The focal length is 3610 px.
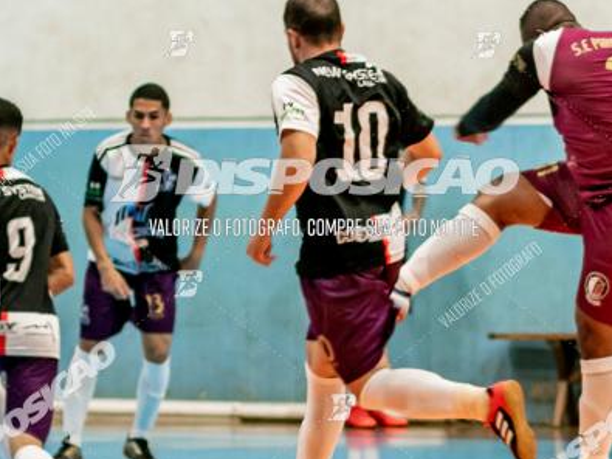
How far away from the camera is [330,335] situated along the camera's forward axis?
14.8 metres

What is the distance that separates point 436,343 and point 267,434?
9.64 ft

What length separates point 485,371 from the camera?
32.8 m

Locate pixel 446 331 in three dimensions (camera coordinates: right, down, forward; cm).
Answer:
(129, 93, 3298)

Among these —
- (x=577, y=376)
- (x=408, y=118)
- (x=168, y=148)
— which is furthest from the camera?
(x=577, y=376)

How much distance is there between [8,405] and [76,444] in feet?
17.6

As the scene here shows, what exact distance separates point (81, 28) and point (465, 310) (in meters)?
4.76

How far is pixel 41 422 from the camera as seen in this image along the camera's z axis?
1759 cm

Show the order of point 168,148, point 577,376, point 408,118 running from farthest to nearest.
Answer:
point 577,376 > point 168,148 > point 408,118

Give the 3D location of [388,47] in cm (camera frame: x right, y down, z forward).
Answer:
(75, -167, 3318)

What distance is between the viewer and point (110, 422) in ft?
108

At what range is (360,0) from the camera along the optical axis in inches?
1309

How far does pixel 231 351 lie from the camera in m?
33.8

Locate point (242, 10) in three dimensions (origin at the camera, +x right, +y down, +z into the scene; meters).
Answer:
(-0.59, -2.05, 33.73)

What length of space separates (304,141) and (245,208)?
19693mm

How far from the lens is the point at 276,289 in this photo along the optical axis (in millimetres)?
33597

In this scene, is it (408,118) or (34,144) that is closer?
(408,118)

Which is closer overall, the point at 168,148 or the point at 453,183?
the point at 168,148

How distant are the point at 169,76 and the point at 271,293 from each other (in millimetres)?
2280

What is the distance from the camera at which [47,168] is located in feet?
113

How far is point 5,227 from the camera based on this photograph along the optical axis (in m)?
17.7

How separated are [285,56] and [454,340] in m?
3.09

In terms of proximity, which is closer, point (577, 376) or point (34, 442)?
point (34, 442)
